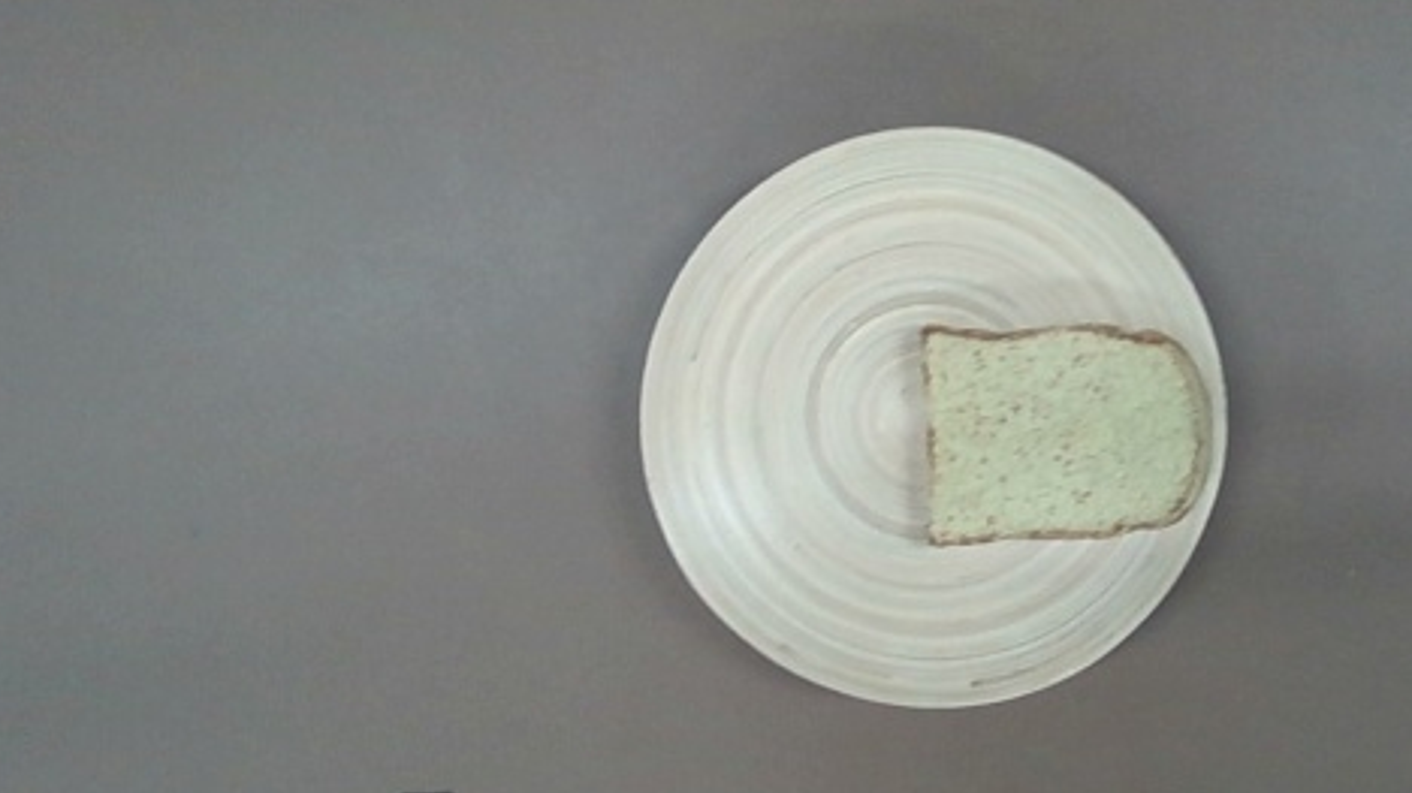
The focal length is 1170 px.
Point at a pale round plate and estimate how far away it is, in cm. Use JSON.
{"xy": [785, 354], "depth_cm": 62.7}
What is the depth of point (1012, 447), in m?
0.610
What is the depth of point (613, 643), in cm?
66.5
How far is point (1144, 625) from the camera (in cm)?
65.9
